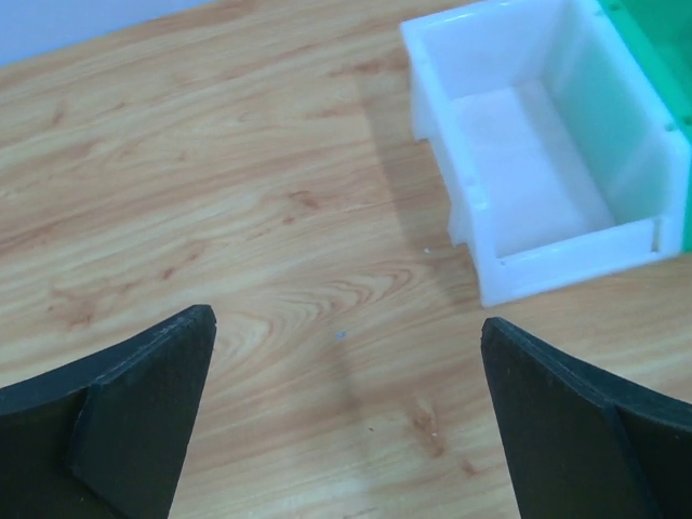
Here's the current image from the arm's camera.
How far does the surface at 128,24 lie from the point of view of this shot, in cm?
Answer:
44.5 cm
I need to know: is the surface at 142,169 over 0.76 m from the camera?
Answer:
no
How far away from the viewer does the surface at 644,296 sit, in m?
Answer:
0.292 m
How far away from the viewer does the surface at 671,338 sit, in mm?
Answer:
281 mm
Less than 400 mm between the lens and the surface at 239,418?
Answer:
yes
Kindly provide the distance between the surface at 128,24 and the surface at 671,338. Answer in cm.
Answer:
51.7 cm
